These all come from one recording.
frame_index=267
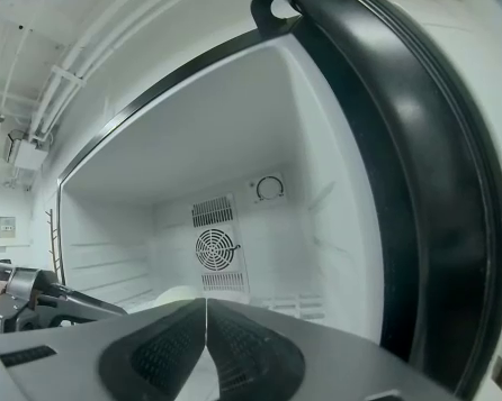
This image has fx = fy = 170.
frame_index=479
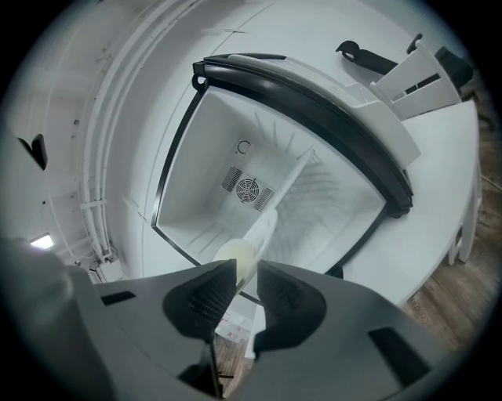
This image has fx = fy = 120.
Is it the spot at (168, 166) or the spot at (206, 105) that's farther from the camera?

spot at (168, 166)

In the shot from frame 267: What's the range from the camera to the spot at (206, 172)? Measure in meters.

0.282

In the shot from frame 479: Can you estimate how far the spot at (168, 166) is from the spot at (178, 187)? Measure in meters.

0.067

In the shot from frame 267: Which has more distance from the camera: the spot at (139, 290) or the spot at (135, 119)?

spot at (139, 290)

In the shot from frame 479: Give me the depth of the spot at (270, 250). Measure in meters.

0.448

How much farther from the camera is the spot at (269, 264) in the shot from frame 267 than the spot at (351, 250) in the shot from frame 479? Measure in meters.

0.100

